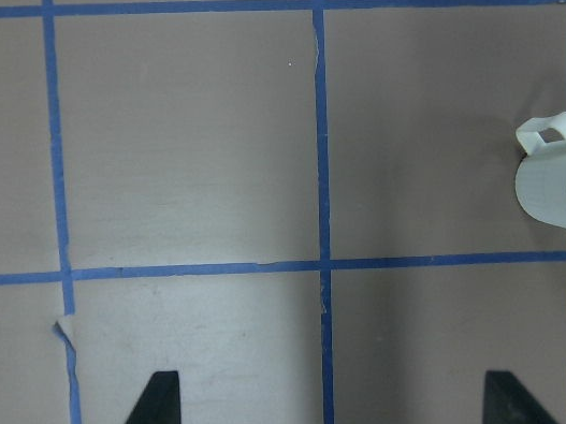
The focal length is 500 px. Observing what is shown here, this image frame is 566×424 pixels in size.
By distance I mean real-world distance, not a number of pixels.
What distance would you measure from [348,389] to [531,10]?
0.39 meters

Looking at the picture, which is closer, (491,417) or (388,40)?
(491,417)

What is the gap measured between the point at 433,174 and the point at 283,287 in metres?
0.18

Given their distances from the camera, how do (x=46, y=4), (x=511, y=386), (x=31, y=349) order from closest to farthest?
(x=511, y=386) < (x=46, y=4) < (x=31, y=349)

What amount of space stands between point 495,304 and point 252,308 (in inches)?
9.12

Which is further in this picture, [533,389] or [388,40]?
[533,389]

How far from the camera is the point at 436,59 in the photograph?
0.45 meters

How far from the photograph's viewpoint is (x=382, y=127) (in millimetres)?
458

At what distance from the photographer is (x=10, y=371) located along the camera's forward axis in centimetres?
47.2

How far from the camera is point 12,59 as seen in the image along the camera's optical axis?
44.6cm

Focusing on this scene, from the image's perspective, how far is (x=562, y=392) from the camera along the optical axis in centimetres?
48.4

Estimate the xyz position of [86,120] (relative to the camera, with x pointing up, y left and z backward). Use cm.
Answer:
(8.3, 17.8, -45.3)

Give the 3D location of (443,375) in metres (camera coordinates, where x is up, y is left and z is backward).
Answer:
(-0.157, -0.154, -0.480)

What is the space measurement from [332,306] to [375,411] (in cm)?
11.2

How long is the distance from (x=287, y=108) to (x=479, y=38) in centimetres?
18.8

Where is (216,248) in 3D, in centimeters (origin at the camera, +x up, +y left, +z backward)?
(-3.4, 6.2, -46.5)

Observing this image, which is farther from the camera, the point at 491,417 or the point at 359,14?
the point at 359,14

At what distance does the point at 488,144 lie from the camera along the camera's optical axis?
0.46m

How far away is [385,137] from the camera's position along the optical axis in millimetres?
458

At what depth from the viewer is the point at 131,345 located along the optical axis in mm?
472

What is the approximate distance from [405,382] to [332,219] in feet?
0.57

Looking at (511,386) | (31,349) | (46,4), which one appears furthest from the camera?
(31,349)

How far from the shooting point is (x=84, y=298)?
0.47 m
